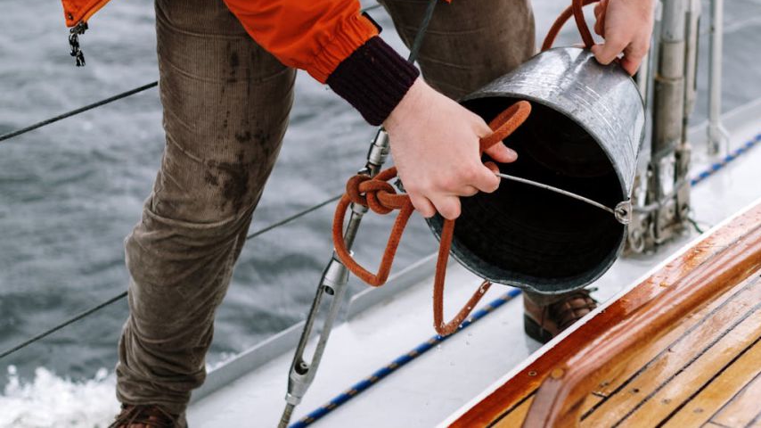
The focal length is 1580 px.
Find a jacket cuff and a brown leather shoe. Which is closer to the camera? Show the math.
Jacket cuff: pixel (373, 79), depth ≈ 157.0 cm
Brown leather shoe: pixel (555, 315), depth ≈ 209.9 cm
Compare the depths: 157.0 < 209.9
Closer to the camera: jacket cuff
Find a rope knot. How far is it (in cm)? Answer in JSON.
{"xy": [373, 194], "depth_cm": 165.8}
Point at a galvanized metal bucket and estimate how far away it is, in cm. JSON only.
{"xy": [560, 158], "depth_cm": 194.1}
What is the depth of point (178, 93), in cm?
177.8
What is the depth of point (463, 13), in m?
1.938
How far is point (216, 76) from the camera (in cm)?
176.7
